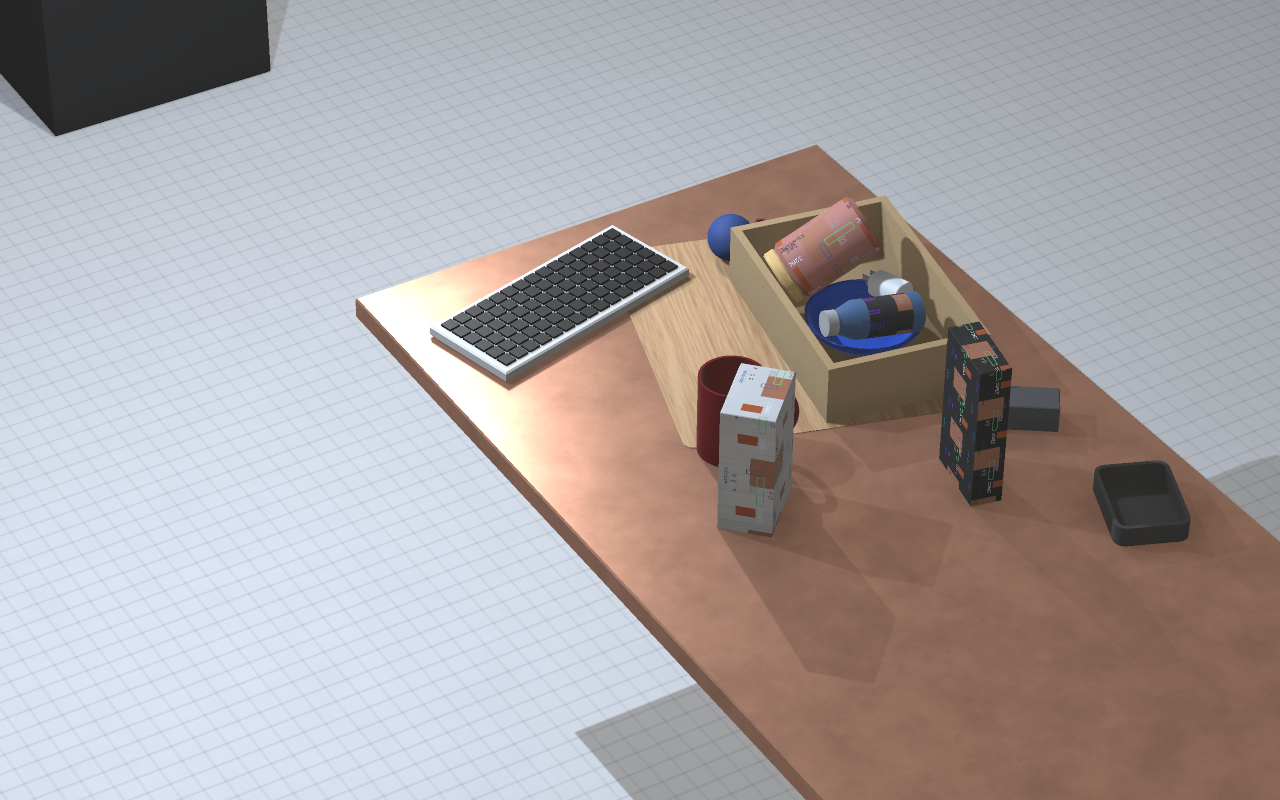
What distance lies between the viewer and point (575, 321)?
4.401 metres

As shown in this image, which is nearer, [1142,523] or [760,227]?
[1142,523]

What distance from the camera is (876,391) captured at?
4.276 metres

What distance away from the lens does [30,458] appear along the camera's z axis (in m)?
5.376

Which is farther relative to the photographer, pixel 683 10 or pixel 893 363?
pixel 683 10

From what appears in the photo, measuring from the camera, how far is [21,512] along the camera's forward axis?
5.278m

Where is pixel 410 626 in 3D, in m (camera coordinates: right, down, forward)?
(-0.310, 0.306, 5.088)

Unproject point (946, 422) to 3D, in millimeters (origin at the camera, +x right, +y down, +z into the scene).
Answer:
(340, 25, 4180)

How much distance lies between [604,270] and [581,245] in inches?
2.18

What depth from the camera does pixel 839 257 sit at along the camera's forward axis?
14.346 ft

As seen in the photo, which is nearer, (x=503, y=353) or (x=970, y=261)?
(x=503, y=353)

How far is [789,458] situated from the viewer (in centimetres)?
414.1

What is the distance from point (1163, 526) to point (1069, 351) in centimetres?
151.9

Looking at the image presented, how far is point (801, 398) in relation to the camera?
4.313 metres

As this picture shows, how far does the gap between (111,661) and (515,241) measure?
3.656 feet

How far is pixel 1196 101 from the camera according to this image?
6.151m

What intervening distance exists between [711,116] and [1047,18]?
25.62 inches
